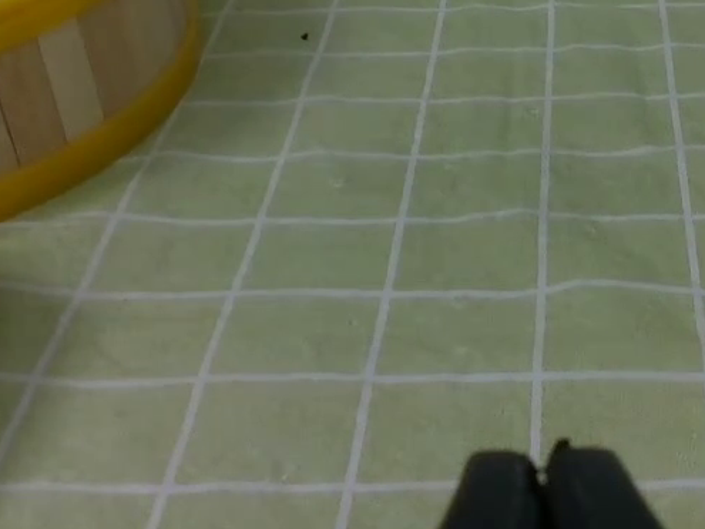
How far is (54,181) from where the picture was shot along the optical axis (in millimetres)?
456

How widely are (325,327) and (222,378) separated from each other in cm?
3.4

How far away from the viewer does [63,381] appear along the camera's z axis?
0.379 metres

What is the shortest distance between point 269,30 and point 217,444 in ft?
0.801

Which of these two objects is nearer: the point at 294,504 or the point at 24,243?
the point at 294,504

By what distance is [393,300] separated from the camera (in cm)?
39.0

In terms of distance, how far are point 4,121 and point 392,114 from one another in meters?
0.135

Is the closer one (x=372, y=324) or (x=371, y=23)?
(x=372, y=324)

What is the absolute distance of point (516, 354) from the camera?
1.194 feet

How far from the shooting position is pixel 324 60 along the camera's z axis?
520mm

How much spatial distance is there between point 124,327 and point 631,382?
151mm

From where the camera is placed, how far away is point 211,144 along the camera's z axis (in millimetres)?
477

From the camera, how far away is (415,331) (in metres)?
0.378

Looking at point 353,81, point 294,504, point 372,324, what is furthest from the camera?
point 353,81

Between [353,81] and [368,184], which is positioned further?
[353,81]

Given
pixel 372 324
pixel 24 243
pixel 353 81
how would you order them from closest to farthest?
pixel 372 324 → pixel 24 243 → pixel 353 81

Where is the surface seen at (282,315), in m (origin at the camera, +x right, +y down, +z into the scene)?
(-0.021, 0.015, 0.391)

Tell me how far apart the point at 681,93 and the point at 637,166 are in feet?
0.175

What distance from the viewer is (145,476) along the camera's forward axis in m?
0.344

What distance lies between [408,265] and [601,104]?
117 millimetres

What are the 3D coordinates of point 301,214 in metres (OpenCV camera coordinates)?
(-0.017, -0.017, 0.434)

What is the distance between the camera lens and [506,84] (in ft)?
1.607

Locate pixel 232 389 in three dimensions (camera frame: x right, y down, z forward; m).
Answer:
(-0.033, 0.035, 0.367)
